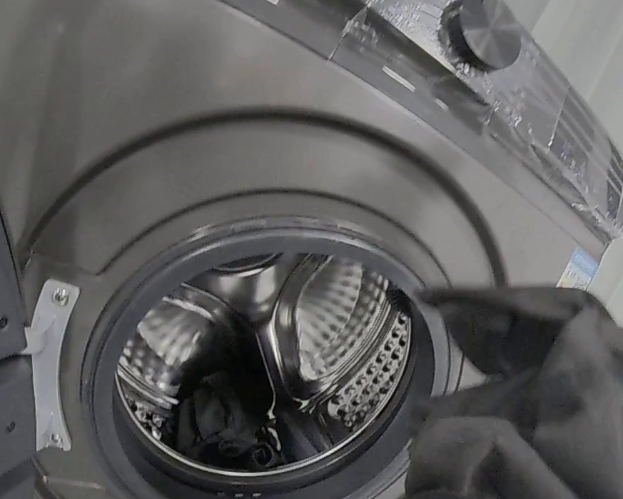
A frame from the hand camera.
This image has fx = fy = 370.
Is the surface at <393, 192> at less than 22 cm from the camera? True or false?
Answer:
false
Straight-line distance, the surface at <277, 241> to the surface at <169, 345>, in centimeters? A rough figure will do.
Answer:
40 cm
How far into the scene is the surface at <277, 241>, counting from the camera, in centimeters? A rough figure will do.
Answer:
26 cm
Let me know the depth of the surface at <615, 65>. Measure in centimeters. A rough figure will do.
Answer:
74 cm
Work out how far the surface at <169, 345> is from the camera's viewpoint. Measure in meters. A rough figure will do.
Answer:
0.57 m
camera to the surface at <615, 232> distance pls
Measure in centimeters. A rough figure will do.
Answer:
33 cm
